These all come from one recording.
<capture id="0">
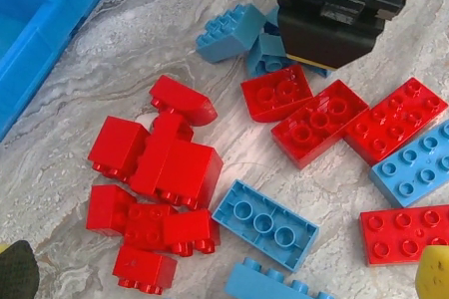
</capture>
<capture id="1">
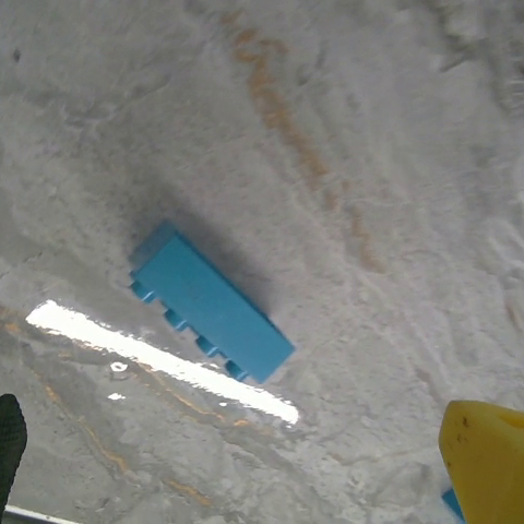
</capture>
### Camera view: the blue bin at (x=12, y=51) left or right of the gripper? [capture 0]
Left.

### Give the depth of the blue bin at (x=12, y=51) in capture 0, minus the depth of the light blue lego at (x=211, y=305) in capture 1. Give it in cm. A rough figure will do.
18 cm.

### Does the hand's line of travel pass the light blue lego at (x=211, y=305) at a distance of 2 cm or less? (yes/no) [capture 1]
Yes.

